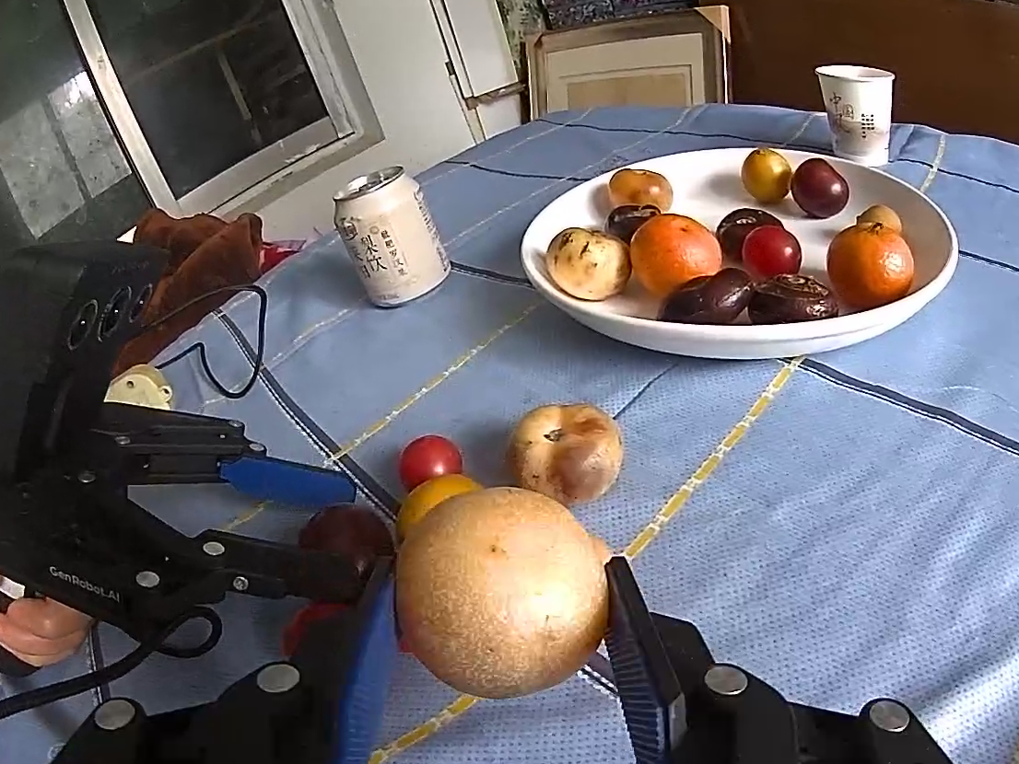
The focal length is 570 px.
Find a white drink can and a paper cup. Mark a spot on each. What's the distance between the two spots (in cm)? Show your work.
White drink can: pixel (386, 226), depth: about 35.4 cm
Paper cup: pixel (857, 94), depth: about 34.0 cm
Gap in the image plane: about 39.5 cm
Depth gap = 35.4 - 34.0 = 1.4 cm
Straight-line distance = sqrt(gap in the image plane^2 + depth gap^2) = sqrt(39.5^2 + 1.4^2) = 39.5 cm
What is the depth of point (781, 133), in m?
0.48
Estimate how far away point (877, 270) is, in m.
0.21
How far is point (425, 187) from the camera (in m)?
0.60
